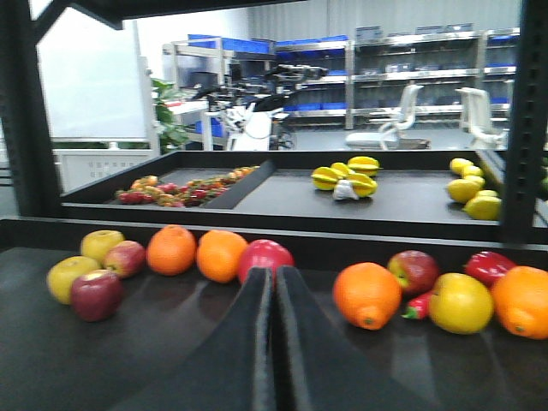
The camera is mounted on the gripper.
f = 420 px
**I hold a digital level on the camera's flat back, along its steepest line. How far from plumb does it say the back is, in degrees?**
18

